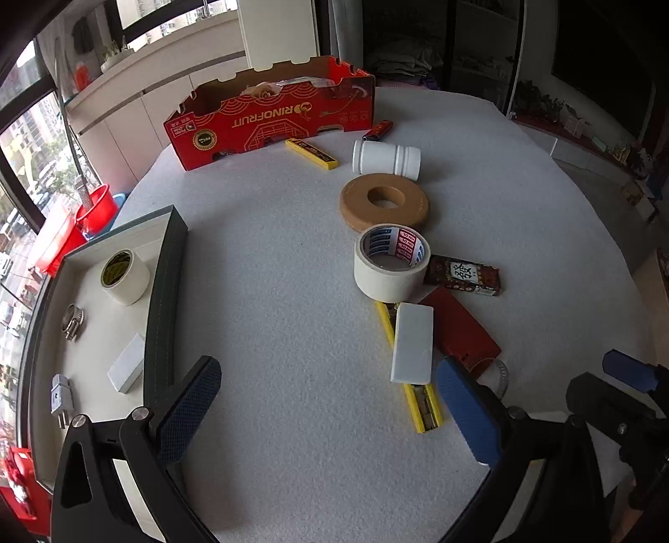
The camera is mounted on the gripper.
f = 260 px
Along the viewing direction, how far away is the white block at [412, 343]? -> The depth is 0.144 metres.
Distance of the white block at [412, 343] relative to the red flat case at [460, 330]? -> I'd say 0.040 metres.
please estimate depth for the yellow box cutter at [312, 153] -> The camera is 0.279 metres from the yellow box cutter at [312, 153].
How far apart, point to point, are the point at [343, 217] and the dark printed box at [462, 275]? -> Straight line: 0.110 metres.
More than 0.3 metres between the camera and the red flat case at [460, 330]? (yes/no) -> no
